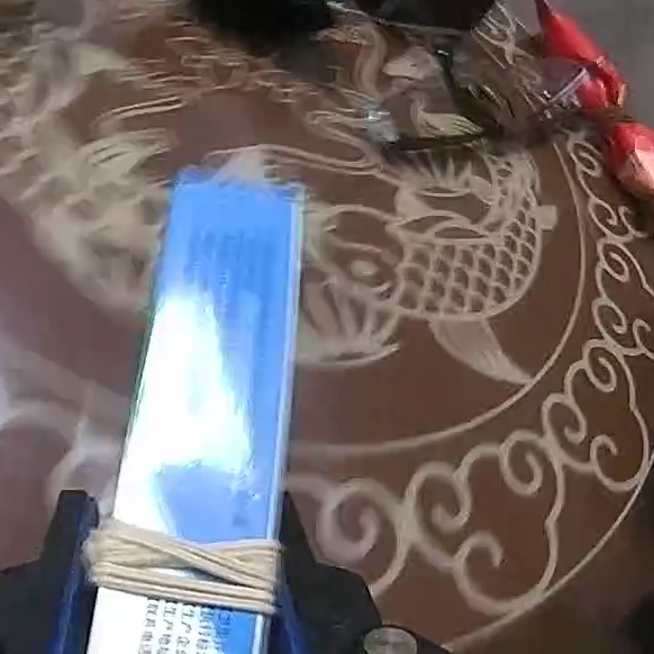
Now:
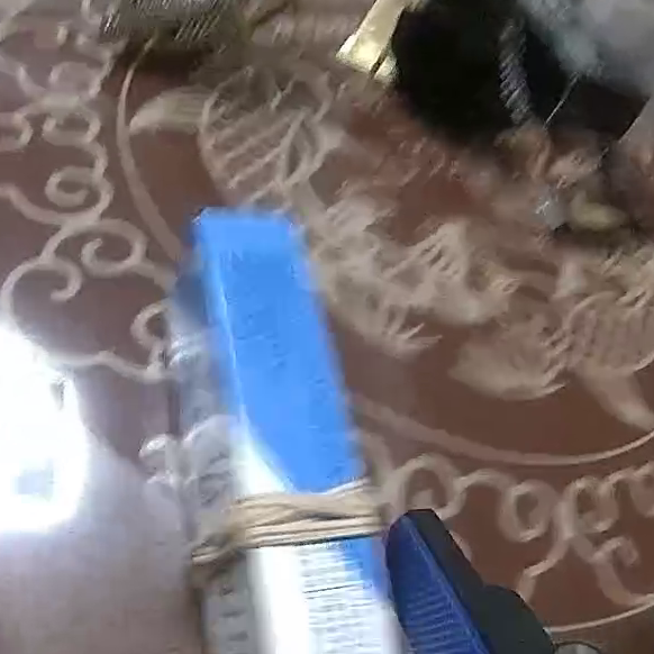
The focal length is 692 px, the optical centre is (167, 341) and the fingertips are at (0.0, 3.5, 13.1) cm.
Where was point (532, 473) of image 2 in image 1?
[361, 466]
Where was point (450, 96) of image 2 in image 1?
out of view
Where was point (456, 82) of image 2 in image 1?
out of view
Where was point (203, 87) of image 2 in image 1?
out of view
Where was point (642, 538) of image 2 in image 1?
[509, 529]
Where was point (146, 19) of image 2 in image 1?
out of view
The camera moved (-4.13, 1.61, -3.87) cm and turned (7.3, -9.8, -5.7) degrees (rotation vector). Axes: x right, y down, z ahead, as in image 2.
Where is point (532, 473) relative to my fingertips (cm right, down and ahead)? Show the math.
Match in image 1: (361, 466)
Lens distortion: too large to triangulate
Estimated depth ≈ 18.2 cm
Right of the camera ≈ 10.8 cm
Down from the camera ≈ 3.9 cm
Offset = (right, down, depth) − fingertips = (10.8, 3.9, 18.2) − (0.0, 3.5, 13.1) = (10.8, 0.4, 5.1) cm
Is that point where the fingertips would close? no
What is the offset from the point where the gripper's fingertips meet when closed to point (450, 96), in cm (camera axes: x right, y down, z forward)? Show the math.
Match in image 1: out of view, so can't triangulate
Estimated depth ≈ 24.5 cm
Right of the camera ≈ 11.2 cm
Down from the camera ≈ -9.7 cm
Offset = (right, down, depth) − fingertips = (11.2, -9.7, 24.5) − (0.0, 3.5, 13.1) = (11.2, -13.2, 11.4) cm
Is that point where the fingertips would close? no
